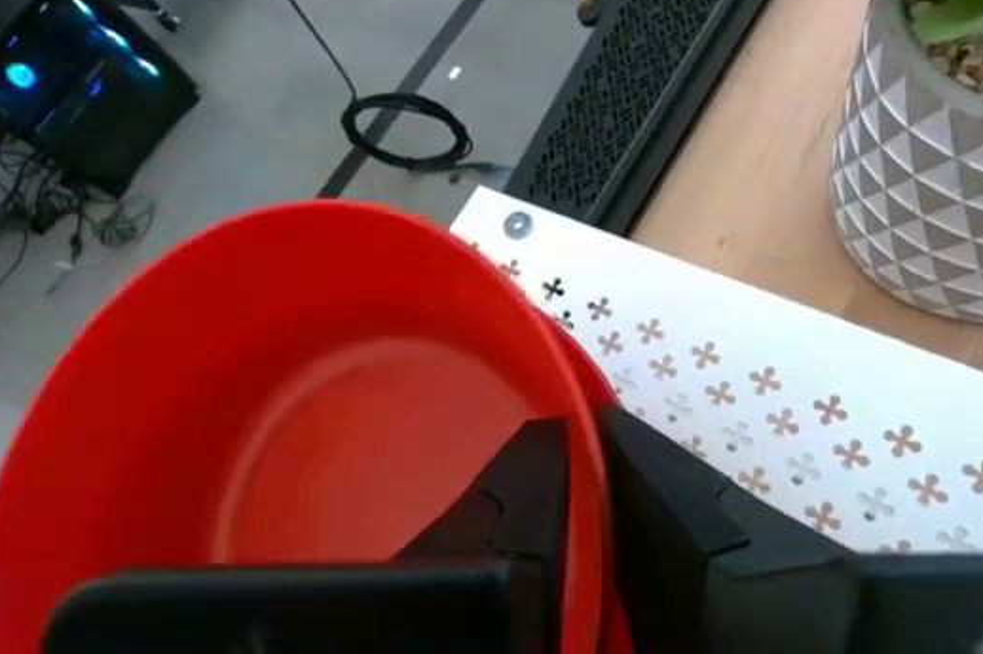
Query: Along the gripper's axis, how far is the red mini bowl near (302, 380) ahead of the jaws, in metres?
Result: 0.038 m.
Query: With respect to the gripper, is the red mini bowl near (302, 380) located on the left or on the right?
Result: Left.
